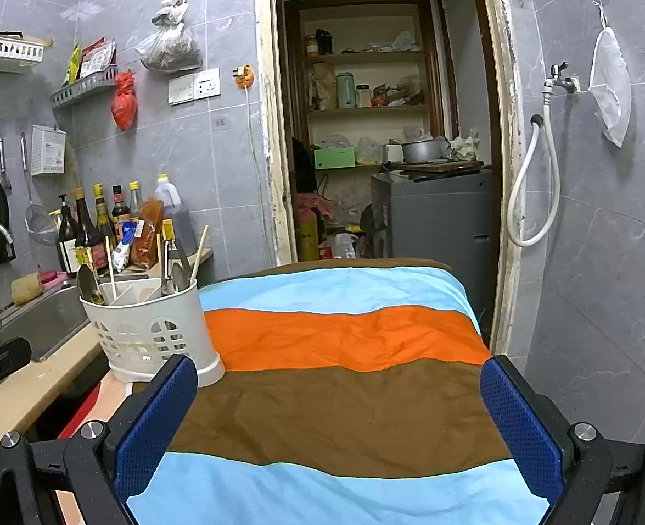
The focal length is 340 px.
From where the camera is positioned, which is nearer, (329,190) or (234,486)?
(234,486)

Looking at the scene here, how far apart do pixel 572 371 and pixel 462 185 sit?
834 mm

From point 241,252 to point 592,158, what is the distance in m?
1.037

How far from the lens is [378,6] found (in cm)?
175.9

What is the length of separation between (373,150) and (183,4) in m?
1.589

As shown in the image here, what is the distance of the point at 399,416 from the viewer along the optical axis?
0.308 m

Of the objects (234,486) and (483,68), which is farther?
(483,68)

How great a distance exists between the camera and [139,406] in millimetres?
79

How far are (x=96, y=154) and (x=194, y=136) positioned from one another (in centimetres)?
41.0

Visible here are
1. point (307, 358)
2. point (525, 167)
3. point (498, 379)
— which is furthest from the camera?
point (525, 167)

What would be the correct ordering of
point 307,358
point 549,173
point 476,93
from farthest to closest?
point 476,93, point 549,173, point 307,358

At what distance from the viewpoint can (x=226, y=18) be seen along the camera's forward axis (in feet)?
2.597

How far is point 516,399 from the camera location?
3.15 inches

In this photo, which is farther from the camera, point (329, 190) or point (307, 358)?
point (329, 190)

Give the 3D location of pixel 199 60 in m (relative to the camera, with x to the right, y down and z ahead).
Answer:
(-0.372, -0.599, 0.828)

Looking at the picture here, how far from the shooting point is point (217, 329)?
1.671ft

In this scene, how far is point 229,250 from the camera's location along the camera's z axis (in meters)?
1.025

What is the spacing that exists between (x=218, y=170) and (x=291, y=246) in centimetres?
32.2

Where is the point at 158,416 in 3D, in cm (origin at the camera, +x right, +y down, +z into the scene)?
(-4.8, 4.4, 8.2)

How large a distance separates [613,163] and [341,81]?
6.071 feet

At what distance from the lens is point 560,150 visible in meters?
0.759

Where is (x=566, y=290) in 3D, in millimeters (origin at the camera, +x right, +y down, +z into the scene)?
(716, 84, 804)

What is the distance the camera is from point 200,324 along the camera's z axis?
0.383m
